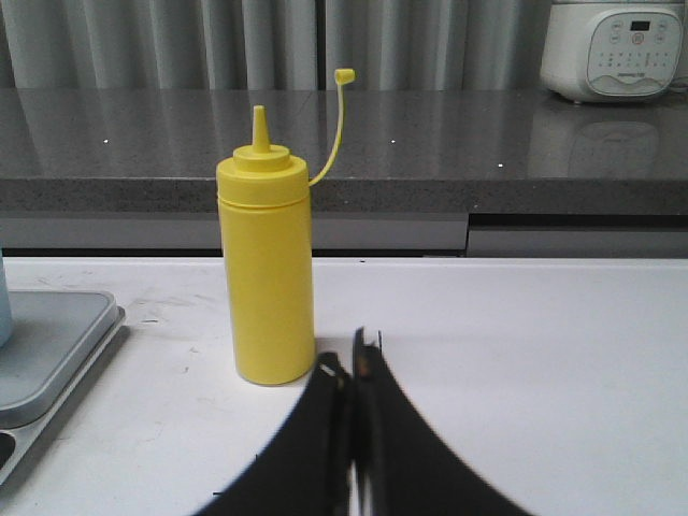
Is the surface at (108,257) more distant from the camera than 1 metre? No.
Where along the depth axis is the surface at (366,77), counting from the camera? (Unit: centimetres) Approximately 113.7 centimetres.
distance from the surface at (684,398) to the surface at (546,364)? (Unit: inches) Approximately 3.7 inches.
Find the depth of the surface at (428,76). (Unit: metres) Approximately 1.129 metres.
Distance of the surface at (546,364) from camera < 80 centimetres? Yes.
